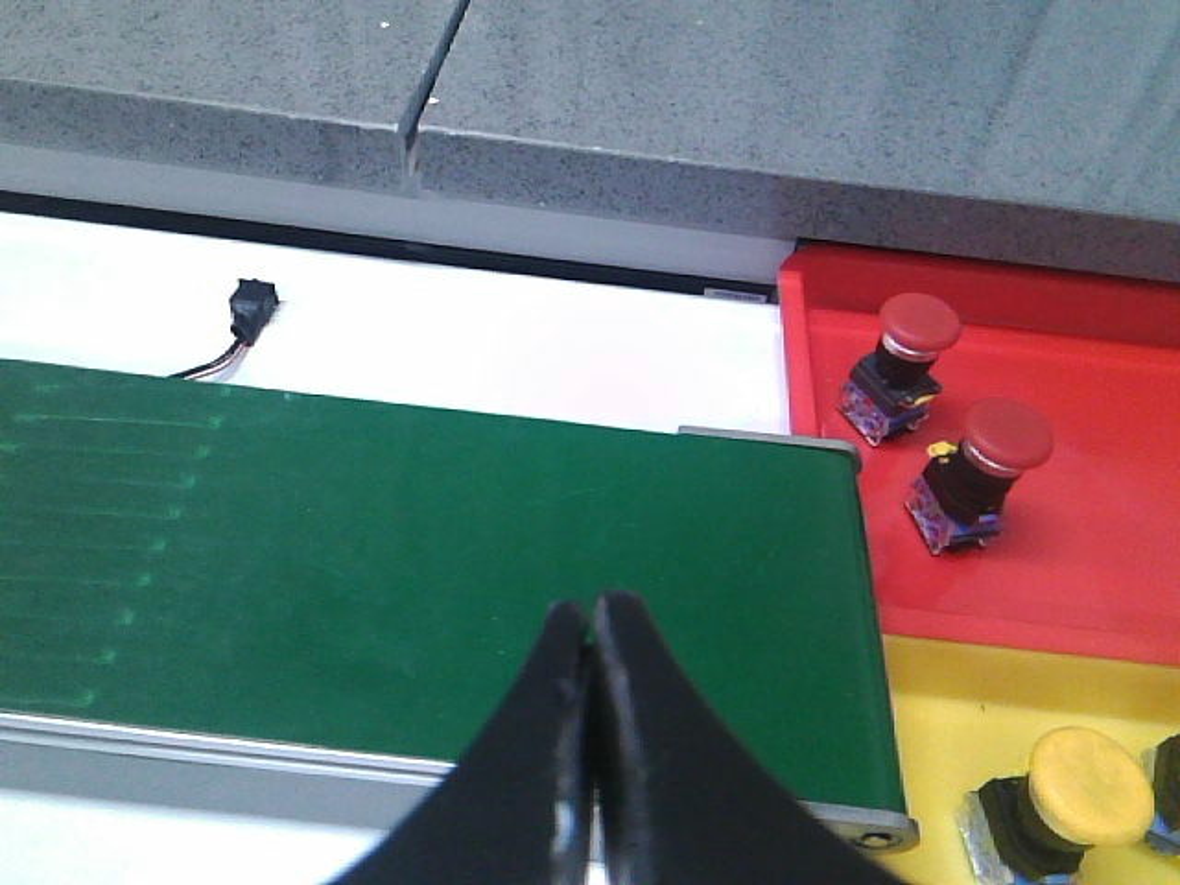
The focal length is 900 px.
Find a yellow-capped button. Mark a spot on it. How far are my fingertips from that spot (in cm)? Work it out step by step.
Where the fingertips would meet: at (601, 667), depth ~ 11.7 cm
Yellow-capped button: at (1088, 788), depth ~ 29.0 cm
Forward = object depth - fingertip depth = 29.0 - 11.7 = 17.3 cm
Right of the fingertips ~ 15.6 cm
Down from the fingertips ~ 8.4 cm
Distance = sqrt(forward**2 + right**2 + down**2) = sqrt(17.3**2 + 15.6**2 + 8.4**2) = 24.8 cm
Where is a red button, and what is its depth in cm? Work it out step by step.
Position in the image: (919, 321)
Edge pixels: (886, 303), (953, 342)
Size in the image = sqrt((953 - 886)**2 + (342 - 303)**2) = 78 px
Physical size ~ 3.6 cm
Distance from the camera = focal length * physical size / size in the image = 900 * 3.6 / 78 = 41.5 cm
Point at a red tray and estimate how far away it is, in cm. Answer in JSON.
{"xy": [1079, 576], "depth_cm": 42.8}
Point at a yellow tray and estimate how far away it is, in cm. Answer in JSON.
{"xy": [972, 705], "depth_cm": 38.5}
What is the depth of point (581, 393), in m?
0.496
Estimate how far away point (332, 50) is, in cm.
53.0
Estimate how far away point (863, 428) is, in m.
0.478
